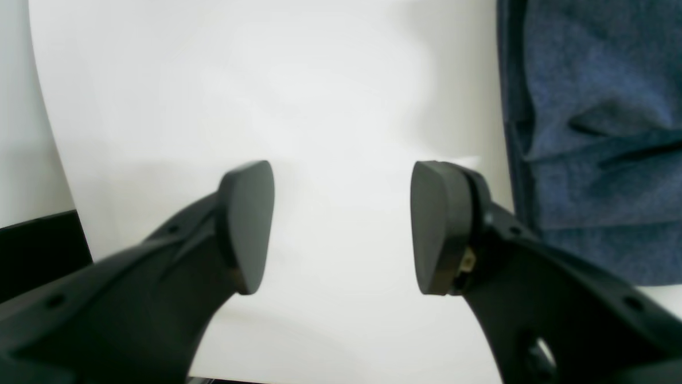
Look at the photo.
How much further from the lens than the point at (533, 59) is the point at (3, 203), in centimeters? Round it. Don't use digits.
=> seventeen centimetres
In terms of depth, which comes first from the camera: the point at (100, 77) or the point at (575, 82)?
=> the point at (575, 82)
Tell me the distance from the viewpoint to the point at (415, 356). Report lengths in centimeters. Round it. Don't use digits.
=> twenty-one centimetres
